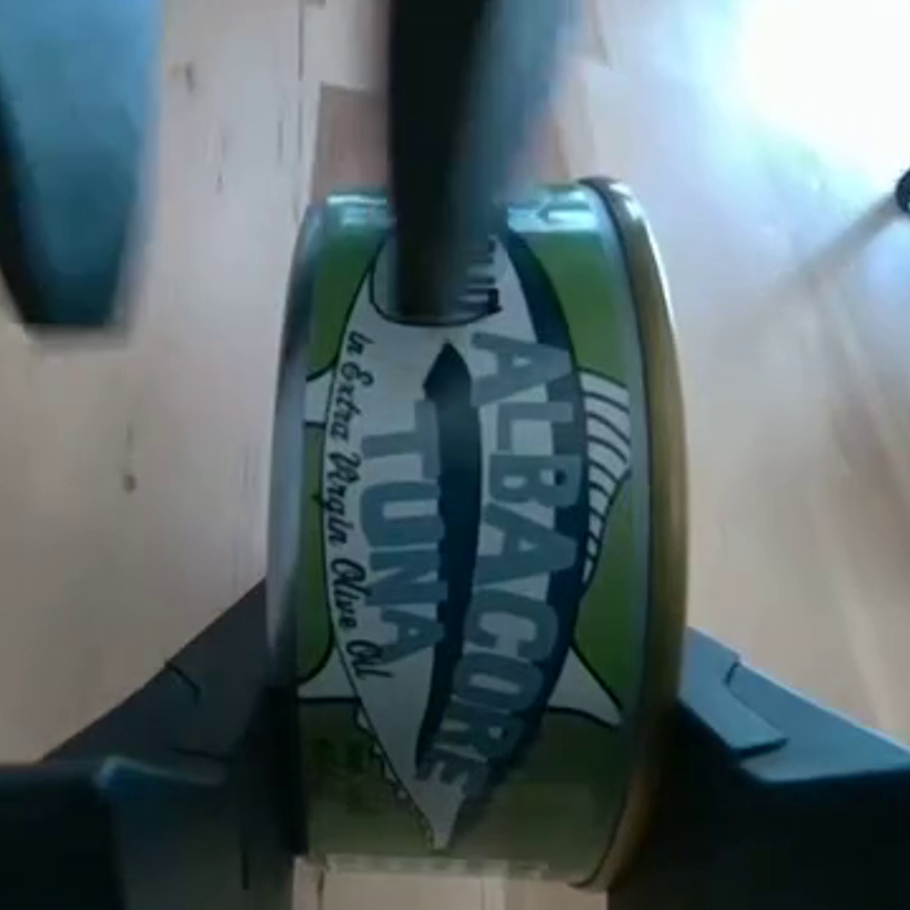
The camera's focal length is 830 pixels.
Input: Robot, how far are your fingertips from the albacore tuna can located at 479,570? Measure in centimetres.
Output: 4.1 centimetres
